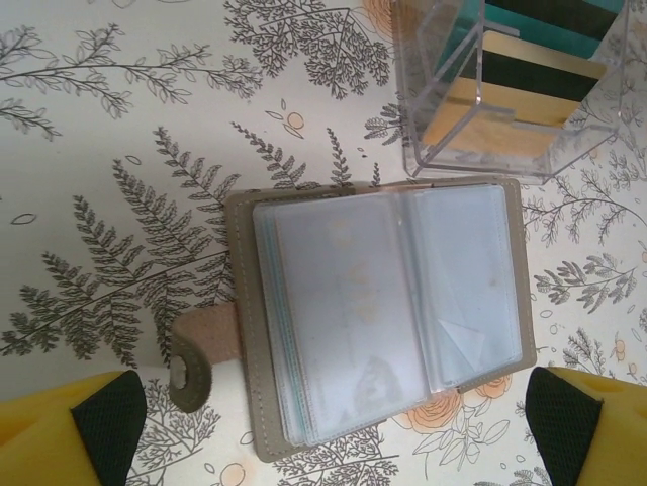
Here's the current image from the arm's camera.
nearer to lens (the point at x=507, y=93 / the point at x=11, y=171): point at x=11, y=171
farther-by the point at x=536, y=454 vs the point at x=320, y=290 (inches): 2.3
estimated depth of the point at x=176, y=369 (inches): 5.4
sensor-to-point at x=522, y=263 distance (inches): 8.4
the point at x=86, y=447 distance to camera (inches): 2.9
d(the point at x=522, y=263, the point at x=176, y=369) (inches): 7.1
